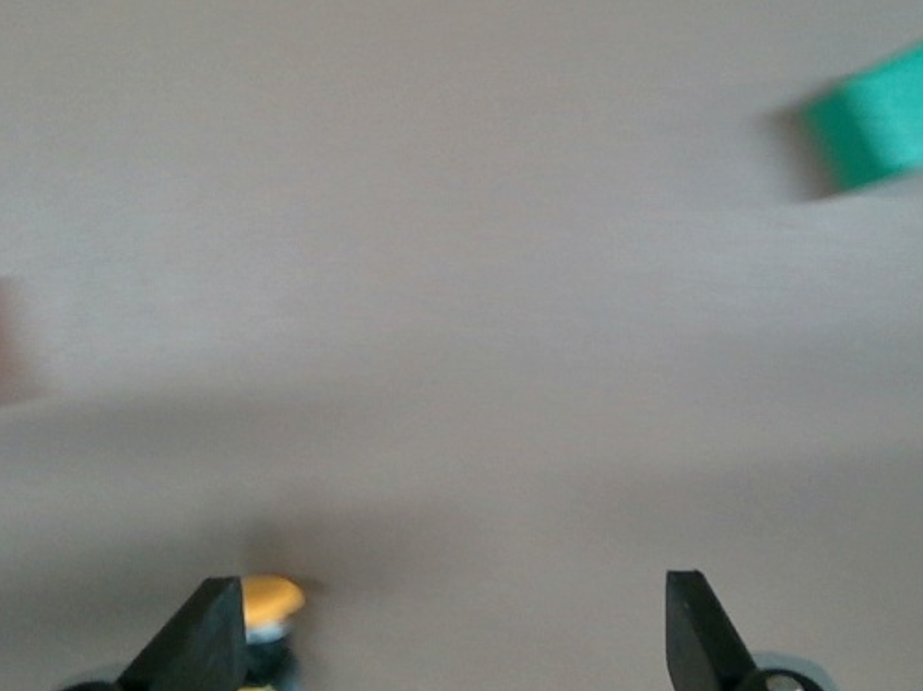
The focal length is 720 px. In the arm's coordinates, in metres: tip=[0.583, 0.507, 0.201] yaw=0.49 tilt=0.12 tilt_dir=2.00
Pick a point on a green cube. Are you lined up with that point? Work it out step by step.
Green cube: pixel (916, 109)
Going straight down, the gripper lands at: (476, 448)
Gap right in the picture ~ 0.195 m
Gap up in the picture ~ 0.153 m
Picture right, in the arm's axes = (cos(yaw), sin(yaw)) = (cos(0.49), sin(0.49)) = (0.882, 0.471)
Picture up, in the arm's axes = (-sin(yaw), cos(yaw)) = (-0.471, 0.882)
Move = gap right * picture right + gap up * picture up = 0.195 * (0.882, 0.471) + 0.153 * (-0.471, 0.882) = (0.100, 0.227) m
Target = tip + move = (0.583, 0.507) + (0.100, 0.227) = (0.683, 0.734) m
Distance to move = sqrt(0.100**2 + 0.227**2) = 0.248 m
Lined up (within 0.02 m)? 0.248 >= 0.02, so no
